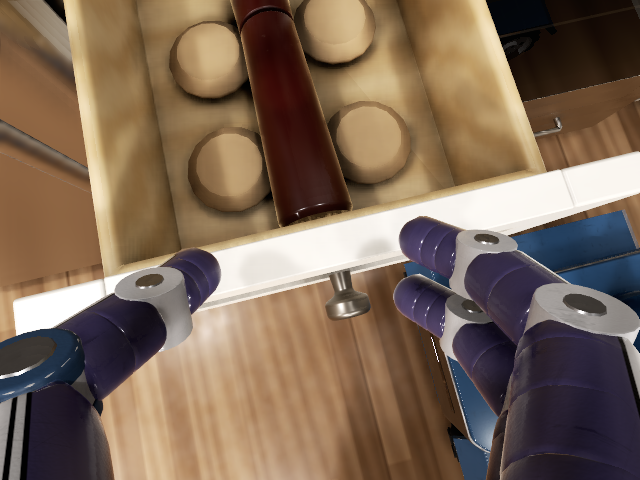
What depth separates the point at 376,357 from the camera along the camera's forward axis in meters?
1.001

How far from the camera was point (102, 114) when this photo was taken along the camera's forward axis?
0.679 feet

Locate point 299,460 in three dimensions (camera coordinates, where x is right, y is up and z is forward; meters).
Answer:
(-0.055, -0.597, 0.958)

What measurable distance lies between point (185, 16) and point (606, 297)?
369 mm

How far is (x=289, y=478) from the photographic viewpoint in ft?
3.120

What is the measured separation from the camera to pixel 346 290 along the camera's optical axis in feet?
0.717

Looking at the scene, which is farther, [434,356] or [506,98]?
[434,356]

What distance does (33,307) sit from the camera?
15.1cm

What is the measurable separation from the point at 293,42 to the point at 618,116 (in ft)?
4.298

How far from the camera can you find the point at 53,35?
0.274m

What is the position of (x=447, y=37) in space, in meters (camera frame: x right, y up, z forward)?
(0.090, 0.143, 0.250)

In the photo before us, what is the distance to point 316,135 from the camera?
0.247 meters

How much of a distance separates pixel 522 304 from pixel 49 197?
0.595 m

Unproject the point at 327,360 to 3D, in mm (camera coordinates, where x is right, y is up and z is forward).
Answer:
(21, -340, 999)

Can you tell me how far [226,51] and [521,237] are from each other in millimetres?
808

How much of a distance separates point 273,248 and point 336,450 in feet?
3.245

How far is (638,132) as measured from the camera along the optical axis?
3.646 ft

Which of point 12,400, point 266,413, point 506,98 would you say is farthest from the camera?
point 266,413

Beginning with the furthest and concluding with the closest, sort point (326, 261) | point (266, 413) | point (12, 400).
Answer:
point (266, 413)
point (326, 261)
point (12, 400)

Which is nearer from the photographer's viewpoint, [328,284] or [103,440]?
[103,440]

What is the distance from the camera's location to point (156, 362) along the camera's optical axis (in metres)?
0.996

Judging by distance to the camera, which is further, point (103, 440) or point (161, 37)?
point (161, 37)

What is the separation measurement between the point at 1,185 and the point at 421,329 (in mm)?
856
